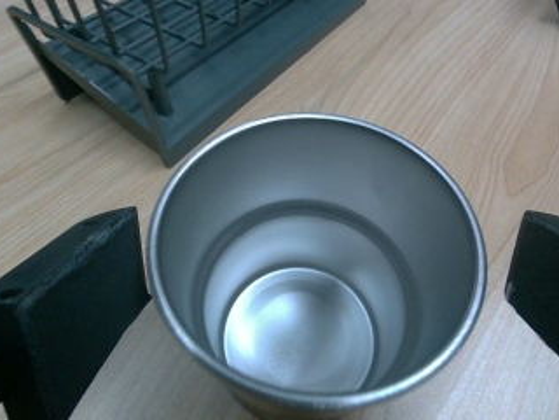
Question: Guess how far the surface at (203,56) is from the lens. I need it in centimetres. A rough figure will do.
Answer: Roughly 23 centimetres

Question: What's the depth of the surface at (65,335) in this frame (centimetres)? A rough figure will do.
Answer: Roughly 6 centimetres

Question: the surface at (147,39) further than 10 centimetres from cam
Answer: Yep

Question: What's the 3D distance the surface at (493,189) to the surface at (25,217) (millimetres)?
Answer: Roughly 245 millimetres

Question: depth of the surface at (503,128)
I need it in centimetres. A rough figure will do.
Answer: Roughly 23 centimetres

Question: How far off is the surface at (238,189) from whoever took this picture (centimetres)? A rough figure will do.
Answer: Roughly 13 centimetres

